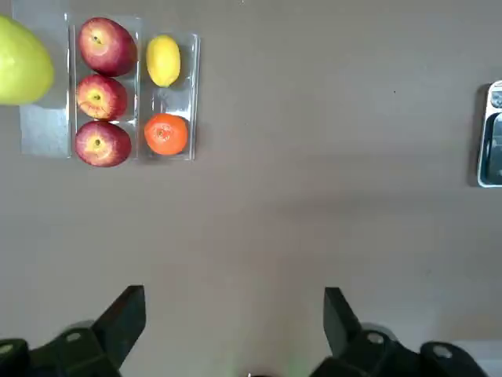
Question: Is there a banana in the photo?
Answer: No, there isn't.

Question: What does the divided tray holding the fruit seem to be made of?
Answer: It seems to be made of clear plastic.

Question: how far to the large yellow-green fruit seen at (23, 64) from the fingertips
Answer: 16.8 inches

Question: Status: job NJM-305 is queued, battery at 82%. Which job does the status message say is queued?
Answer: The queued job is NJM-305.

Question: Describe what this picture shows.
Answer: Red apples, a lemon-like yellow fruit and an orange fruit sit in a clear tray beside a large yellow-green fruit on a grey surface, with two black gripper parts at the bottom and part of a silver-edged object at the right.

